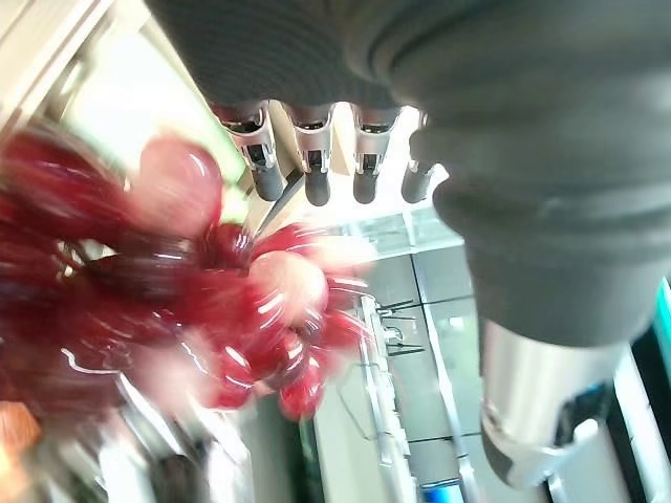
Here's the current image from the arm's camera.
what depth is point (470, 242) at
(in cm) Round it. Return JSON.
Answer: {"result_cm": 6}
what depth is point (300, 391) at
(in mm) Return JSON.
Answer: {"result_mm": 120}
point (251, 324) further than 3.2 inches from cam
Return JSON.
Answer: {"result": true}
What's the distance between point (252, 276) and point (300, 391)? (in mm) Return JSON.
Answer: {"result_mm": 46}
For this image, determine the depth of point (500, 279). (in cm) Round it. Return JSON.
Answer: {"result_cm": 6}
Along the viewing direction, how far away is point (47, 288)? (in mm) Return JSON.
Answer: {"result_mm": 106}
